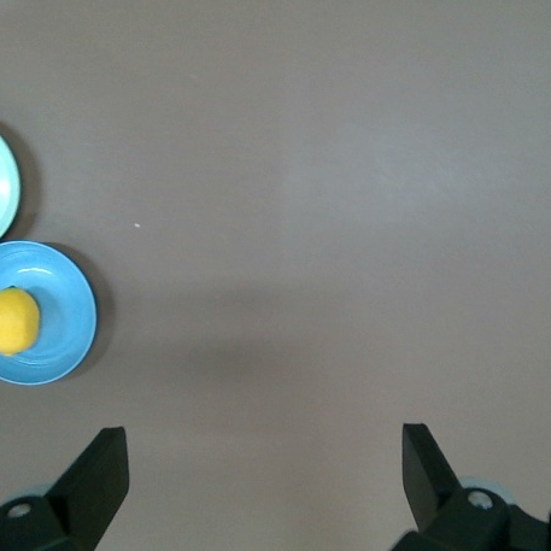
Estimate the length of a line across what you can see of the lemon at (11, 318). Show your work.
Physical span ≈ 8.8 cm
Edges: (11, 287), (11, 355)
Span in the image = 355 - 287 = 68 px
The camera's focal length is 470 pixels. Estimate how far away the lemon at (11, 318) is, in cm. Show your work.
Depth = focal length × physical span / span in the image = 470 × 8.8 / 68 = 60.8 cm
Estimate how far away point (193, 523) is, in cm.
66.8
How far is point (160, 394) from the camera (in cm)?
65.3
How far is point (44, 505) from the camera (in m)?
0.106
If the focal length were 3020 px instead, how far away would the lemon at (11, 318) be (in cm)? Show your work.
Depth = focal length × physical span / span in the image = 3020 × 8.8 / 68 = 390.8 cm
